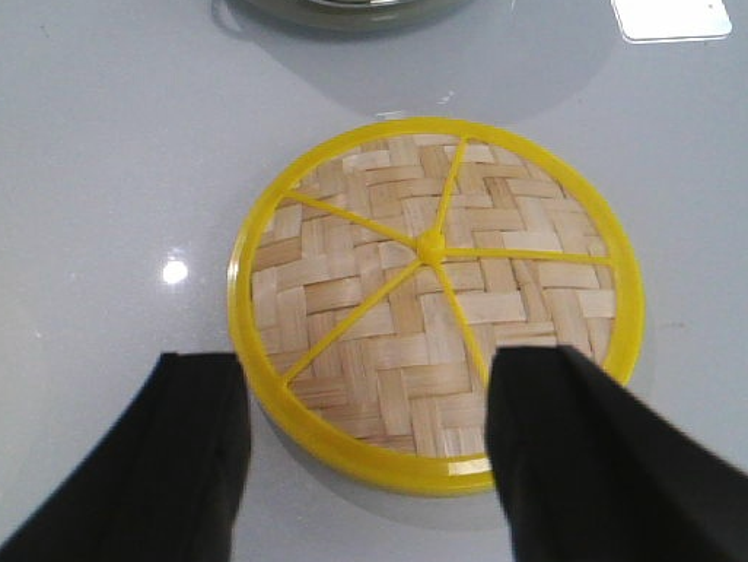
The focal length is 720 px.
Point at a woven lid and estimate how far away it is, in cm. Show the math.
Location: (420, 245)
Opposite edges: (273, 415), (580, 178)
Apparent size = √((580 - 273)² + (415 - 178)²) = 388 px
Physical size ≈ 22.0 cm
Depth = focal length × physical size / apparent size = 720 × 22.0 / 388 = 40.8 cm
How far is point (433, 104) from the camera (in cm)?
48.5
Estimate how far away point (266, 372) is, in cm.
36.2
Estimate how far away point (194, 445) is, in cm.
8.6
